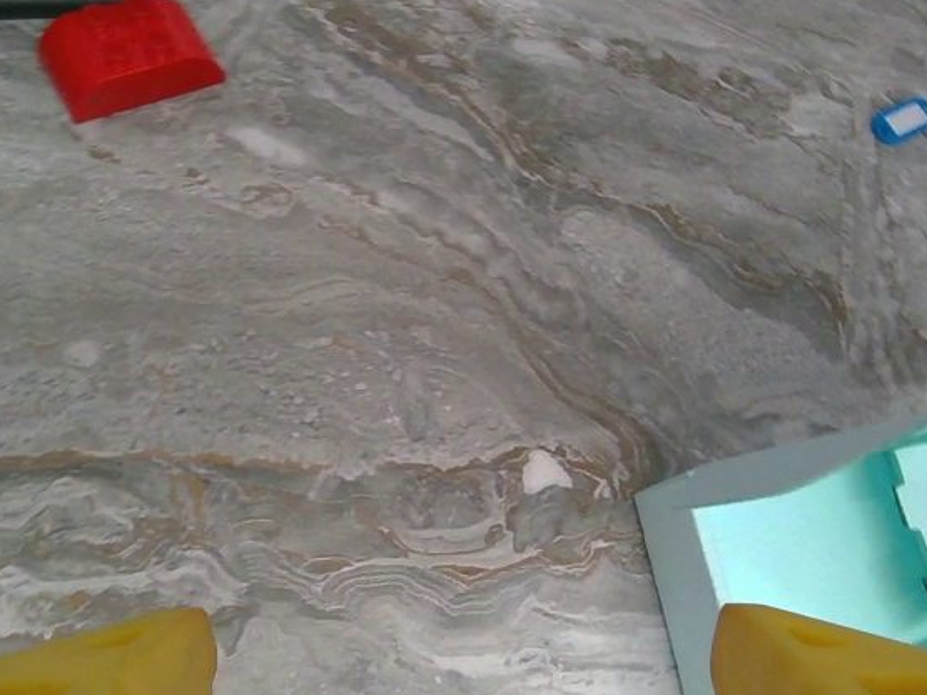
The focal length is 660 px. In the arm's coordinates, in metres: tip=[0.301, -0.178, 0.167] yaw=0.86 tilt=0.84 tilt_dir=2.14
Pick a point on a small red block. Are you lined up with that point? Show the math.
Small red block: at (129, 54)
Spot straight below the gripper: (332, 638)
Gap right in the image ~ -0.095 m
Gap up in the image ~ 0.211 m
Image right, in the arm's axes = (cos(yaw), sin(yaw)) = (cos(0.86), sin(0.86)) = (0.652, 0.758)
Image up, in the arm's axes = (-sin(yaw), cos(yaw)) = (-0.758, 0.652)
Move = gap right * image right + gap up * image up = -0.095 * (0.652, 0.758) + 0.211 * (-0.758, 0.652) = (-0.222, 0.066) m
Goal = tip + move = (0.301, -0.178) + (-0.222, 0.066) = (0.079, -0.112) m
Length of the move = sqrt((-0.222)**2 + 0.066**2) = 0.232 m
Lined up (within 0.02 m)? 0.232 >= 0.02, so no
